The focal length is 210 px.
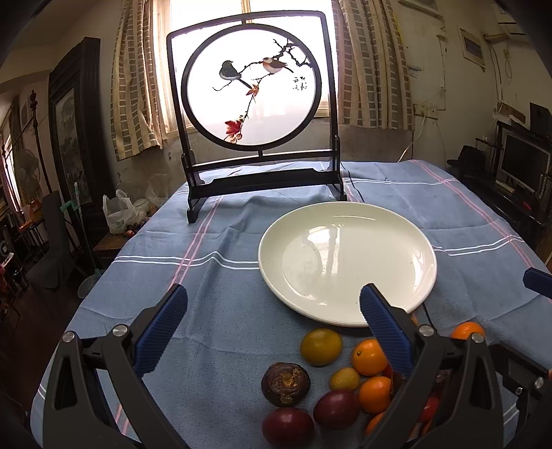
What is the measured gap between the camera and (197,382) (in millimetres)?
160

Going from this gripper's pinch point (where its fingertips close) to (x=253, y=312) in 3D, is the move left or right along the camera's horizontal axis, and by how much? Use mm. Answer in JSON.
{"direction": "left", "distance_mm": 24}

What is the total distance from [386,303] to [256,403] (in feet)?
0.51

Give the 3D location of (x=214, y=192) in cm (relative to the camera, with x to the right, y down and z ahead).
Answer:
(-14.0, -8.4, 49.4)

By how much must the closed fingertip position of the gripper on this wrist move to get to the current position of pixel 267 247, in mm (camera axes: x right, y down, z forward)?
(-8, -6, 173)

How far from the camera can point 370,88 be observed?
2.457ft

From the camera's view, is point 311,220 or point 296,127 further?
point 296,127

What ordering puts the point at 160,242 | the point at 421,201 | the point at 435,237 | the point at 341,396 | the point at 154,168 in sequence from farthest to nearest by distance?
1. the point at 154,168
2. the point at 421,201
3. the point at 160,242
4. the point at 435,237
5. the point at 341,396

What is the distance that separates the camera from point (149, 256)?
1.125 ft

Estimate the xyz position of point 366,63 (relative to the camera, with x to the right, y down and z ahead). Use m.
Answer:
(0.430, -0.751, 0.686)

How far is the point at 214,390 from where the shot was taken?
0.15 m

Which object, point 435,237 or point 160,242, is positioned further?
point 160,242

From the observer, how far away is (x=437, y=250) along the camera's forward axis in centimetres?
26.7

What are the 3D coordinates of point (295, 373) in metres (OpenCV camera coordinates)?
(0.020, 0.128, 0.153)

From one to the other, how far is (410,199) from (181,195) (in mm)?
611

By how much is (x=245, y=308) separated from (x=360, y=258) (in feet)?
0.58

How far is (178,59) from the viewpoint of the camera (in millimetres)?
326

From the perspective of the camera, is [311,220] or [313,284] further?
[311,220]

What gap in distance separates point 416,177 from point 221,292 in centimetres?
63.5

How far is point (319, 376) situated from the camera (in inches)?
6.41

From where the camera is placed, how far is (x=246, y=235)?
1.251ft

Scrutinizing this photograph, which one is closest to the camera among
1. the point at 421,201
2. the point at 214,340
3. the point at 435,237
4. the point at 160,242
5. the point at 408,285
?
the point at 214,340

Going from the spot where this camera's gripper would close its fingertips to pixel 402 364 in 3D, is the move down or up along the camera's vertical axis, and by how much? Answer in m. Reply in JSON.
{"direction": "down", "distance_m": 0.019}

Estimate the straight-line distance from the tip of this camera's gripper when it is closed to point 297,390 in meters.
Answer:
0.11

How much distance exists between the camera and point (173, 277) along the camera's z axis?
29.9cm

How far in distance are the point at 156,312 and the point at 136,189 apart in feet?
4.99

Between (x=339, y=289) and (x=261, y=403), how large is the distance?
164 mm
